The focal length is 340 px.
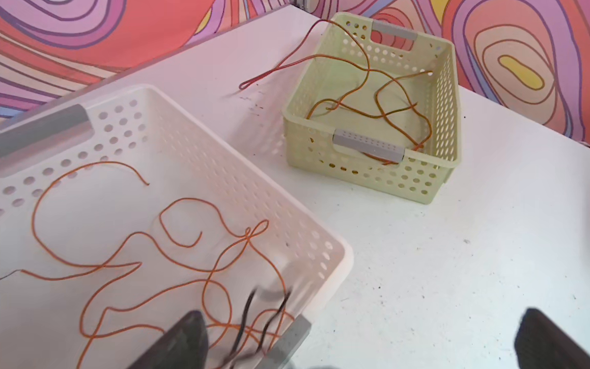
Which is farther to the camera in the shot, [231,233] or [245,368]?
[231,233]

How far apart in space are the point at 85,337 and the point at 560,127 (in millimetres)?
747

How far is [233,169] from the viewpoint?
0.36m

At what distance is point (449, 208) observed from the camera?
0.42 m

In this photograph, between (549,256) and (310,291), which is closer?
(310,291)

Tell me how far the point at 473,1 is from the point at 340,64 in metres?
0.27

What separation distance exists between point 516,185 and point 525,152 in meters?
0.08

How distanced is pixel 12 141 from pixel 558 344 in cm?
41.4

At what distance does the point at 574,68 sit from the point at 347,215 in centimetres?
48.5

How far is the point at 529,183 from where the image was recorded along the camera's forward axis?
0.45 meters

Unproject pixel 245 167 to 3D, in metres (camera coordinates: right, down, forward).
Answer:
(-0.044, -0.017, 0.341)

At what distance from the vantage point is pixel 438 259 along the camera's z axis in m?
0.37

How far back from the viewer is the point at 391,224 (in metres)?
0.40

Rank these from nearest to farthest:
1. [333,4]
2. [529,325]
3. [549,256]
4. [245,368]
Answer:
[529,325]
[245,368]
[549,256]
[333,4]

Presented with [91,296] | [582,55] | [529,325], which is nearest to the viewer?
[529,325]

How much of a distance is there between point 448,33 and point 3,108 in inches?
27.35

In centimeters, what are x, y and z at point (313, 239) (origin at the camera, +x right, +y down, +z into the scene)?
(2.0, 4.5, 31.6)

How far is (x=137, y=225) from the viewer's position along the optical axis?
387 millimetres

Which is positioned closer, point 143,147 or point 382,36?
point 143,147

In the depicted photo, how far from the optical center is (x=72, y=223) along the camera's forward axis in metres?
0.39

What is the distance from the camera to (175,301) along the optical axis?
13.52 inches

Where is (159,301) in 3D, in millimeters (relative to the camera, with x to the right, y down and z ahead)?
(-113, 92, 343)

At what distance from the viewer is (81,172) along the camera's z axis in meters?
0.40
